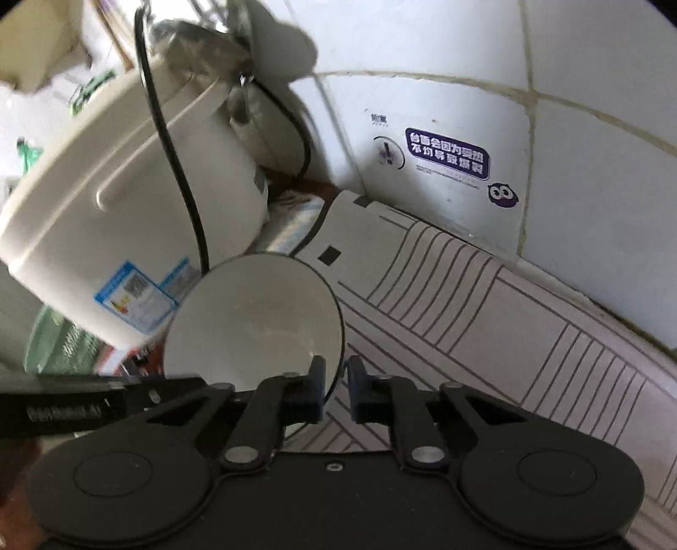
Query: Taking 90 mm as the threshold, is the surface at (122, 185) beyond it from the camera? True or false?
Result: True.
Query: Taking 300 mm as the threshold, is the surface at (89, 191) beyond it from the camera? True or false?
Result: False.
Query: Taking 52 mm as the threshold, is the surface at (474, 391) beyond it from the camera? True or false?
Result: True.
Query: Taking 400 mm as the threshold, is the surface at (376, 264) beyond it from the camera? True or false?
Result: False.
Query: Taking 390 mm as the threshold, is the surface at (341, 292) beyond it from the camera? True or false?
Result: False.
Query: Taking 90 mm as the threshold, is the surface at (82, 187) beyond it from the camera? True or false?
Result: True.
